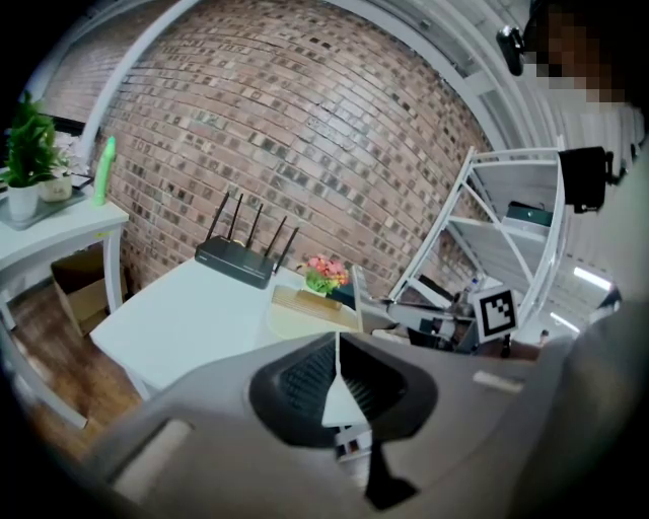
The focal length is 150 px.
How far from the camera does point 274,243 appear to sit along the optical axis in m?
0.664

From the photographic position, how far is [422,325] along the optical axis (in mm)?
187

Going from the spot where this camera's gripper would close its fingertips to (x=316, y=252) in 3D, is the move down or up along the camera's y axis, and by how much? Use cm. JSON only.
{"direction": "up", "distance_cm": 8.1}

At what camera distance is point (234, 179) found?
0.543 m

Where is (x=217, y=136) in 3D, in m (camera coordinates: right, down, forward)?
(-0.467, -0.521, 0.461)

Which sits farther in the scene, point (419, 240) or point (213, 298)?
point (419, 240)

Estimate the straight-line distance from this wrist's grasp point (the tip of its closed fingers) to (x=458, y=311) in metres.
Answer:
0.185

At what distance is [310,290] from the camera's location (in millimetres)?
481

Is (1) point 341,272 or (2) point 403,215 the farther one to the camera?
(2) point 403,215

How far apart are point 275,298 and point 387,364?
0.739 ft

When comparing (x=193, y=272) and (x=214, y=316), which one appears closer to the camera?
(x=214, y=316)

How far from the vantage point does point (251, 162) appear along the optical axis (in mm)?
536

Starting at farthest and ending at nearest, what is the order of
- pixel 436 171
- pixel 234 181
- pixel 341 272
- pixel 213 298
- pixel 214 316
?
pixel 436 171 > pixel 234 181 > pixel 341 272 > pixel 213 298 > pixel 214 316

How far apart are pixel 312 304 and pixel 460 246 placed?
3.723ft

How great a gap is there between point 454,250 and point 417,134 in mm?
779

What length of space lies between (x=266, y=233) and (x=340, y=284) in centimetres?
40.4

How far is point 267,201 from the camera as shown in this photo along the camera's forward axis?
1.973 feet

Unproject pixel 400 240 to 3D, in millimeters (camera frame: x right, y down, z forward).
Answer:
(391, -97, 780)

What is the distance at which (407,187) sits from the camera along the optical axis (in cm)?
69.2

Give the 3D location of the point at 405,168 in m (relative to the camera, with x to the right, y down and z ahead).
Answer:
(0.390, -0.454, 0.659)

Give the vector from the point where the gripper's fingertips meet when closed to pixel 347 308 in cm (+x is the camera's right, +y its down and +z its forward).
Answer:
(4.0, 6.9, 25.2)

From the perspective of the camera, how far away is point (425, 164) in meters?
0.667

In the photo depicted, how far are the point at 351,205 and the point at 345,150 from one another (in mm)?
249

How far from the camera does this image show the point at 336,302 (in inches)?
13.44

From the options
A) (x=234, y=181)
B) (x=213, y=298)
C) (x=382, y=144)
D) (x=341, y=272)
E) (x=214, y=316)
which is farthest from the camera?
(x=382, y=144)

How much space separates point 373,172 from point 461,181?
1.825ft

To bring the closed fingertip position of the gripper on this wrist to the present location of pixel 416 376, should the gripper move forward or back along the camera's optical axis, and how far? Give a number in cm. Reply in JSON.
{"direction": "back", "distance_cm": 6.2}
